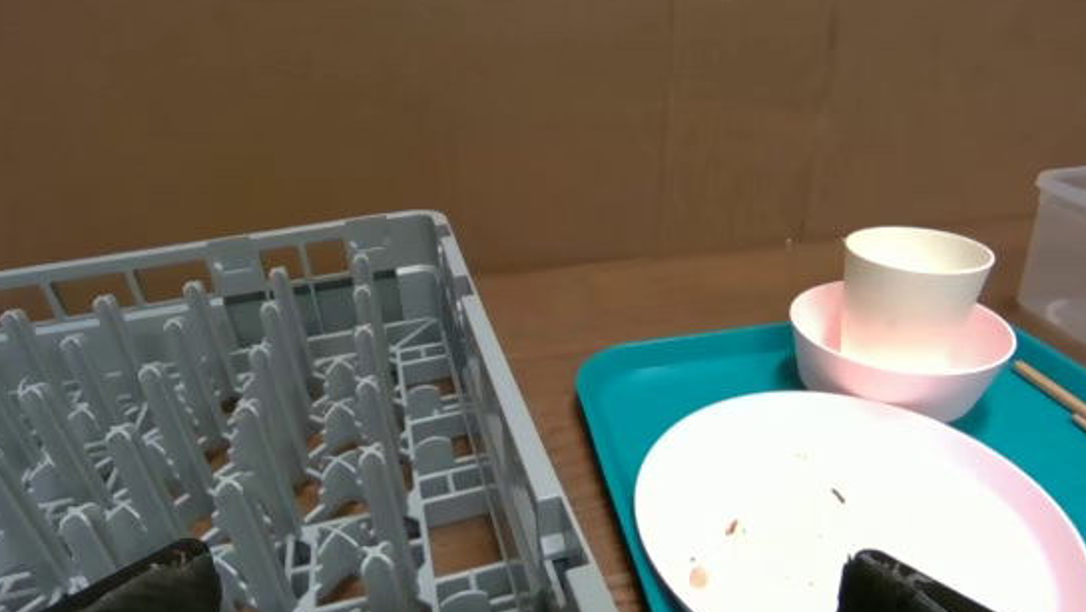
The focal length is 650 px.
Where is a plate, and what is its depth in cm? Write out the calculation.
Pixel: (794, 477)
Endpoints: (662, 578), (1044, 494)
Apparent size = sqrt((1044 - 662)^2 + (578 - 494)^2) = 391 px
Physical size ≈ 18.2 cm
Depth = focal length * physical size / apparent size = 650 * 18.2 / 391 = 30.3 cm
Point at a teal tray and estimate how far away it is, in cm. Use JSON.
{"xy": [646, 381], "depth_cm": 43.2}
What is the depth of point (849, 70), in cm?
55.5
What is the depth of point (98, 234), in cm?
55.1
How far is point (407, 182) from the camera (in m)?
0.559
